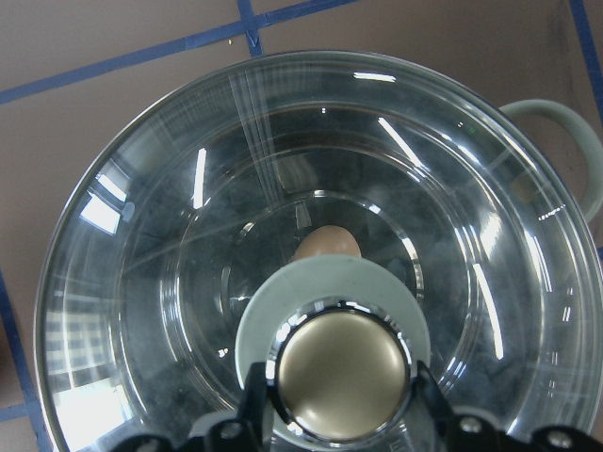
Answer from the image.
Measured from the camera, the closer of pixel (581, 403) and the beige knob at pixel (340, 375) is the beige knob at pixel (340, 375).
The depth of pixel (399, 312) is 16.0 cm.
Between pixel (174, 320) and pixel (530, 255), the more distant from the lens is pixel (174, 320).
The picture puts pixel (293, 396) at a depth of 13.9 cm.
The camera is separated from pixel (12, 348) by 33.6 cm.
The camera sees pixel (356, 74) at a depth of 19.5 cm.
